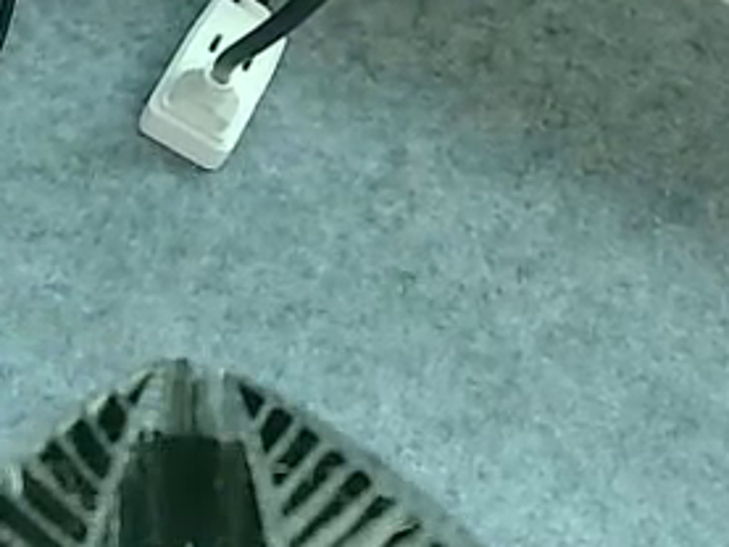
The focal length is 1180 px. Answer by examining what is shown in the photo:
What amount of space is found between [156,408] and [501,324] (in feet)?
0.935

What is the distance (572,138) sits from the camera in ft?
1.415

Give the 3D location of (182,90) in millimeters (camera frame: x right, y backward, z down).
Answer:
(-55, -356, -56)

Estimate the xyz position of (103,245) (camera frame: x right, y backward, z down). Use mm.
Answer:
(-80, -362, -8)

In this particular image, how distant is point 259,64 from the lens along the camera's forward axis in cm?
36.9

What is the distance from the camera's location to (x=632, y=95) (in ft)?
1.462

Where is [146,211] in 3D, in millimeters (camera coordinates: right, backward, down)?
(-69, -370, -19)

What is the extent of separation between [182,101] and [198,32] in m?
0.026

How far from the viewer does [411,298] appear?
39.2 cm

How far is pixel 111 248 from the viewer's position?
36.3 centimetres

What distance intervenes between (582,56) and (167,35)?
157 mm

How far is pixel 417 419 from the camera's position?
380 mm

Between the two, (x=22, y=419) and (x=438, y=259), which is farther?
(x=438, y=259)

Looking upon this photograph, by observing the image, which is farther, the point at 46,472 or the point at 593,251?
the point at 593,251

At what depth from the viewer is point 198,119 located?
1.179ft

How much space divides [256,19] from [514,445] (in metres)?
0.162

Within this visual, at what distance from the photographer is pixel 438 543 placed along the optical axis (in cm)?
10.4

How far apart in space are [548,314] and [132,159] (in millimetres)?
148

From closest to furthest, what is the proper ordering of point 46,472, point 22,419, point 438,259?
point 46,472
point 22,419
point 438,259

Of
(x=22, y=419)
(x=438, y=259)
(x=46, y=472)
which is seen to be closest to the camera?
(x=46, y=472)

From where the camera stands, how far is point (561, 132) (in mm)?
431

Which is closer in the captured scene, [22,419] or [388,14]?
[22,419]
